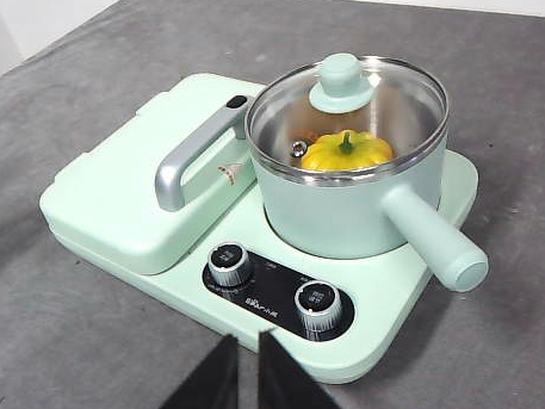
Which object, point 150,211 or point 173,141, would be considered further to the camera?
point 173,141

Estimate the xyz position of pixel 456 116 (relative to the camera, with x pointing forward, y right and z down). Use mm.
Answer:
(637, 211, -101)

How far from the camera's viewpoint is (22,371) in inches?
18.68

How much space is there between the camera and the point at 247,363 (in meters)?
0.443

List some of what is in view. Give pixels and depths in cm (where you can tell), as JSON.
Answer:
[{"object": "glossy yellow-orange ribbed pumpkin", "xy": [346, 152], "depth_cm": 44.5}, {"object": "round clear glass lid", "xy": [348, 99]}, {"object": "small mint-green cylindrical steamer pot", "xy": [351, 206], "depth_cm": 39.5}]

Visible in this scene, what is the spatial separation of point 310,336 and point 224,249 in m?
0.103

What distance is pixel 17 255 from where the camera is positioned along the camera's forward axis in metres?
0.589

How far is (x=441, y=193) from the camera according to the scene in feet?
1.550

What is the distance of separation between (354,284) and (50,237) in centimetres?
36.5

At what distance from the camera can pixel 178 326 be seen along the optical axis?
19.03 inches

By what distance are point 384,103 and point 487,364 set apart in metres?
0.220

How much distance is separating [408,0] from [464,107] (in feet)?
0.946

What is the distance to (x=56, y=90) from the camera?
857 mm

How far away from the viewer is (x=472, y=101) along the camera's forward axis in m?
0.650

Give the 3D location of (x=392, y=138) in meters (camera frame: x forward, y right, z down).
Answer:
(0.455, 0.100, -0.054)

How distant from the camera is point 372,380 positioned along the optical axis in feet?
1.368

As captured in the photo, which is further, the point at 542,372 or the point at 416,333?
the point at 416,333

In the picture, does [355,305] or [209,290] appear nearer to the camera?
[355,305]
